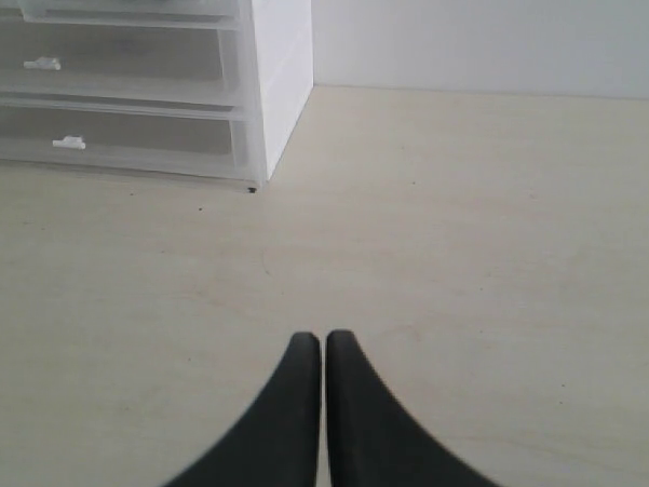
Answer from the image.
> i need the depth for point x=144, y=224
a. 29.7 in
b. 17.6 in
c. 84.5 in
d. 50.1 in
b
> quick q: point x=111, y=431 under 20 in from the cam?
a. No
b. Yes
b
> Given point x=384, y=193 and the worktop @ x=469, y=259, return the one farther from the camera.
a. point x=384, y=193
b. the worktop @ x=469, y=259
a
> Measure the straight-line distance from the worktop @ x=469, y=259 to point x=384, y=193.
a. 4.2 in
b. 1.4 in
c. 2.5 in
a
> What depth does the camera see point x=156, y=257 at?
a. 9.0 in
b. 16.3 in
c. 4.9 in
b
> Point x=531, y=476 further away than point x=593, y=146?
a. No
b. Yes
a
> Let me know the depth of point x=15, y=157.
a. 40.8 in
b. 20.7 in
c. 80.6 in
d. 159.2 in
b
